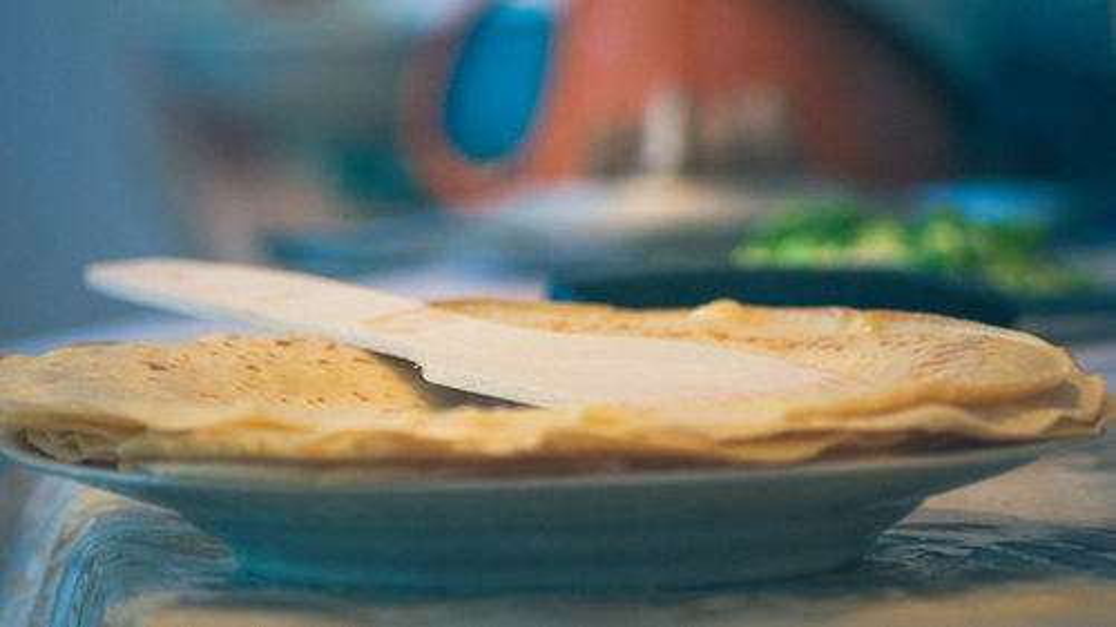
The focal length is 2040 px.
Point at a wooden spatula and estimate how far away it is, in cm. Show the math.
Position in the image: (449, 340)
Opposite edges: (88, 273), (831, 380)
Size in pixels = sqrt((831 - 88)^2 + (380 - 273)^2) = 751 px
Real size: about 20.0 cm
Distance from the camera = focal length * real size / size in pixels = 2040 * 20.0 / 751 = 54.3 cm
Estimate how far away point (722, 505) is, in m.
0.493
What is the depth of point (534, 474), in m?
0.491
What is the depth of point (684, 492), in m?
0.489
